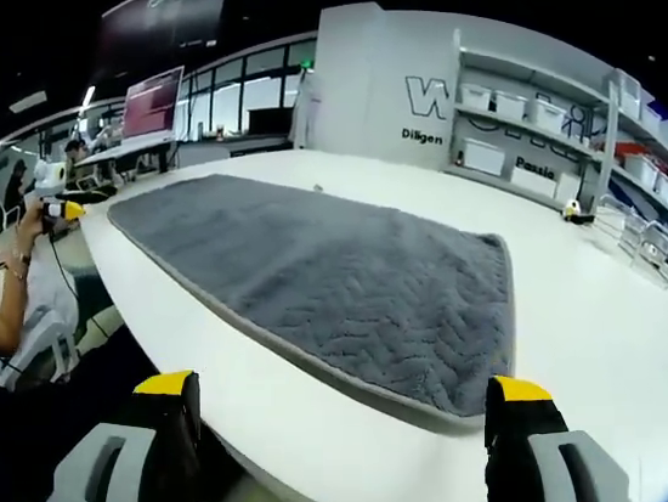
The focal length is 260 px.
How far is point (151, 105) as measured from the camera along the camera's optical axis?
62.1 cm

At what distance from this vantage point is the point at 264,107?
3.955 m

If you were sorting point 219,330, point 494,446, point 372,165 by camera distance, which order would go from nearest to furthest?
point 494,446, point 219,330, point 372,165

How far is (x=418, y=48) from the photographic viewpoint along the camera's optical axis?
81.41 inches

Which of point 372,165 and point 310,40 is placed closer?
point 372,165

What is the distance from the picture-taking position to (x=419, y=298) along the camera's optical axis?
0.211 meters

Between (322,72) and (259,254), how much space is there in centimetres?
312.4

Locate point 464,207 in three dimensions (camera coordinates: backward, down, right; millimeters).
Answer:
(-546, -105, 305)

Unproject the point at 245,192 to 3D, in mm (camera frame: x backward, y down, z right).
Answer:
(-476, -115, -172)

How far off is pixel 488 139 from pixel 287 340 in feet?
9.252

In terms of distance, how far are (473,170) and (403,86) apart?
1.239 metres

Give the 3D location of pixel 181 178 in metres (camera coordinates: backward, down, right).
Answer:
(-0.654, -0.222, -0.455)

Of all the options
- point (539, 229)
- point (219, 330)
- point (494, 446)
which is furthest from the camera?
point (539, 229)

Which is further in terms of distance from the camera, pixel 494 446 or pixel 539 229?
pixel 539 229

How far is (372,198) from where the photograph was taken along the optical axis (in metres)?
0.511

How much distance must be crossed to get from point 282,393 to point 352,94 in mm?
3058

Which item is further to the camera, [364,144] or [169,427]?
[364,144]

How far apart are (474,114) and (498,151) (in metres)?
0.568

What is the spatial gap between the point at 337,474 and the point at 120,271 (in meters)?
0.292

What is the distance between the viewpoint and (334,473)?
91 mm

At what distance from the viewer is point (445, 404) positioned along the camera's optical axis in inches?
4.66

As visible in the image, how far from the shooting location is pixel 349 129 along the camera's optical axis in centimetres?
273.8

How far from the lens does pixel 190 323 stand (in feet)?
0.569
